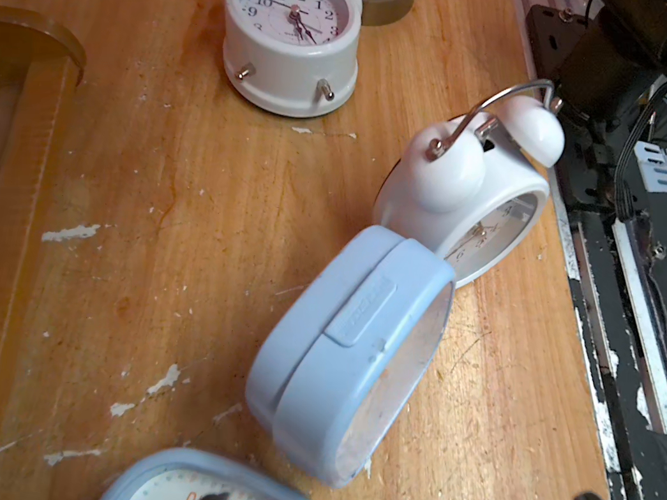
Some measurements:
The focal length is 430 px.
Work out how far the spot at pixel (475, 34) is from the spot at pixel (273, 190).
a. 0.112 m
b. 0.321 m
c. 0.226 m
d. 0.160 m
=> c.
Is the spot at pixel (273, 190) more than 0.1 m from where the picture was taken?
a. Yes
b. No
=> a.
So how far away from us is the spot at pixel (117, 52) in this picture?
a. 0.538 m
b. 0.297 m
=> b.
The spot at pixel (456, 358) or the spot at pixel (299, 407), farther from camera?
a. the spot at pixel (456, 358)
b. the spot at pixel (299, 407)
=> a.
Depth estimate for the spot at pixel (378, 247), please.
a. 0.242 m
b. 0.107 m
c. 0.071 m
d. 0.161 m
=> d.
